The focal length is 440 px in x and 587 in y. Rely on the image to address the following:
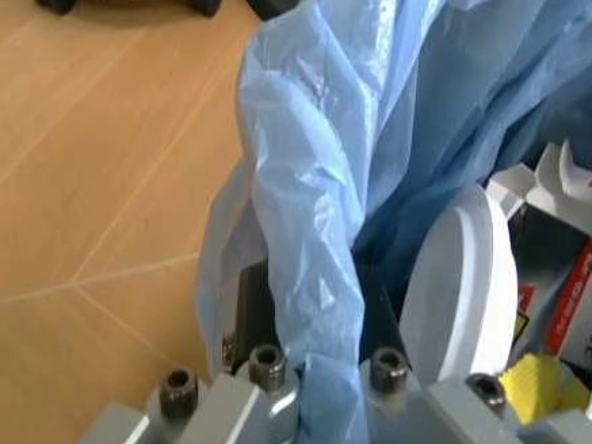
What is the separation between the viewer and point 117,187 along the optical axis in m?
0.535

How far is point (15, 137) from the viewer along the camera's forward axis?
1.767 feet

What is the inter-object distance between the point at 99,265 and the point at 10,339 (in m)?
0.105

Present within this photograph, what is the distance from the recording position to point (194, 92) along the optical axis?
0.637m

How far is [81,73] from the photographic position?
0.612m

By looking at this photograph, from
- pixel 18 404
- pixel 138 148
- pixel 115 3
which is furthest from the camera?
pixel 115 3

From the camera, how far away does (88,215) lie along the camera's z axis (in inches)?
19.96

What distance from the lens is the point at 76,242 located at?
48.7cm

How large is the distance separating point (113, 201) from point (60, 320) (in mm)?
130

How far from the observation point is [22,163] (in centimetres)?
52.3

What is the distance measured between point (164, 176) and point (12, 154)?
7.44 inches

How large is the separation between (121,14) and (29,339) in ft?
1.391

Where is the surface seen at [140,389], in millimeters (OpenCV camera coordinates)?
(-159, 127, 428)

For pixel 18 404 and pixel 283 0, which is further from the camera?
pixel 283 0

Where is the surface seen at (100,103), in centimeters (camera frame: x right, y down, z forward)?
(-27.0, -12.3, 59.2)

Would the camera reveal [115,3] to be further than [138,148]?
Yes

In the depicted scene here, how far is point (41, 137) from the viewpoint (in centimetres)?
54.6

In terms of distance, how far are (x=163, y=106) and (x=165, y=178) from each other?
0.327ft

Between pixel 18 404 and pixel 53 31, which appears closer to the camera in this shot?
pixel 18 404

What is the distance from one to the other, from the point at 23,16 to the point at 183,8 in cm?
24.1

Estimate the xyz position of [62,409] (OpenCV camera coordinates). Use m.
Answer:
(-0.228, 0.137, 0.405)

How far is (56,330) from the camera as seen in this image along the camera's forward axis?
1.434 ft

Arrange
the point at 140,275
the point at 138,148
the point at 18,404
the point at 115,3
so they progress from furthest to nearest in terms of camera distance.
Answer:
the point at 115,3, the point at 138,148, the point at 140,275, the point at 18,404
